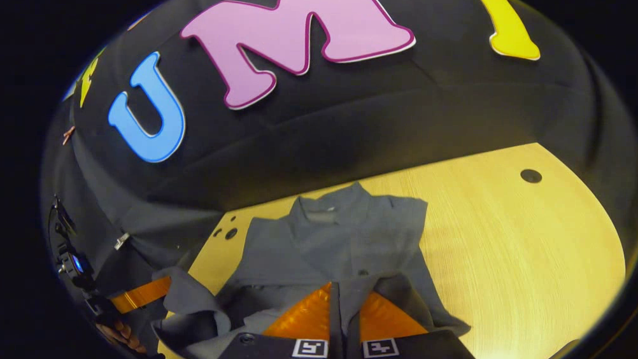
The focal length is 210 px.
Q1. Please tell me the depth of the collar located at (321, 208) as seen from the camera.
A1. About 48.3 cm.

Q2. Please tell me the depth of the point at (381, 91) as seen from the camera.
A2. About 33.3 cm.

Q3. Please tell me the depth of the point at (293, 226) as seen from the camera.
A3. About 44.6 cm.

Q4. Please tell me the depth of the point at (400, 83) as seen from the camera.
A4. About 31.2 cm.

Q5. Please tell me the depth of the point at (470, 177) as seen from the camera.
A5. About 36.7 cm.

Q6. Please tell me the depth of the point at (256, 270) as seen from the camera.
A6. About 35.1 cm.

